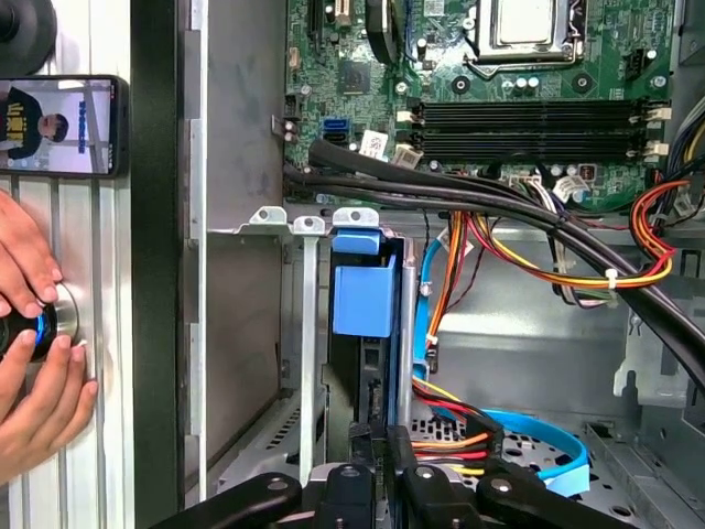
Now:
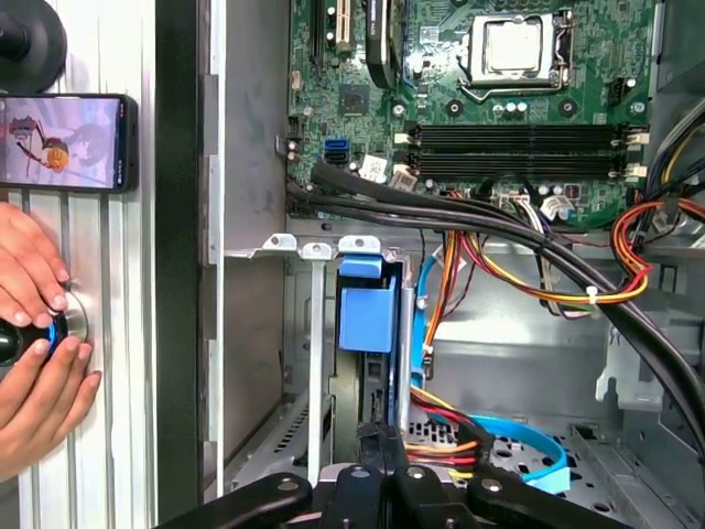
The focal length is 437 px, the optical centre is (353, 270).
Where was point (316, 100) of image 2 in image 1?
[315, 79]
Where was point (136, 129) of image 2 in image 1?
[126, 111]
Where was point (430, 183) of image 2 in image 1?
[434, 164]
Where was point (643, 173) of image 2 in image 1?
[665, 151]
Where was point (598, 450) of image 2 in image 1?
[615, 449]
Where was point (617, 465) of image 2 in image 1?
[636, 466]
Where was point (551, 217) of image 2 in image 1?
[564, 200]
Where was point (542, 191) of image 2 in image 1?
[555, 171]
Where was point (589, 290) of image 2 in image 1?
[609, 273]
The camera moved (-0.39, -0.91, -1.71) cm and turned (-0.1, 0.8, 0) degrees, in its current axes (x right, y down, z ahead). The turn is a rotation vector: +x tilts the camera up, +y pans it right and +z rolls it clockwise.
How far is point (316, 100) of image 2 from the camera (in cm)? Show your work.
Same point in image 1: (315, 79)
Lens distortion: small
Without the rotation = (315, 79) rotated by (0.1, -0.8, 0) degrees = (309, 78)
Parallax in y = 78 - 100 = -22 px
Pixels from centre = 78 - 270 = -192 px
Depth = (focal length * move down - pixels from centre * move ahead) / parallax = (437 * (-0.91) - (-192) * (-1.71)) / (-22) = (-397.67 - 328.32) / (-22) = -725.99 / (-22) = 33.0 cm
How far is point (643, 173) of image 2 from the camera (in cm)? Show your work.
Same point in image 1: (665, 151)
Lens distortion: small
Without the rotation = (665, 151) rotated by (0.1, -0.8, 0) degrees = (656, 151)
Parallax in y = 151 - 173 = -22 px
Pixels from centre = 151 - 270 = -119 px
Depth = (focal length * move down - pixels from centre * move ahead) / parallax = (437 * (-0.91) - (-119) * (-1.71)) / (-22) = (-397.67 - 203.49) / (-22) = -601.16 / (-22) = 27.3 cm
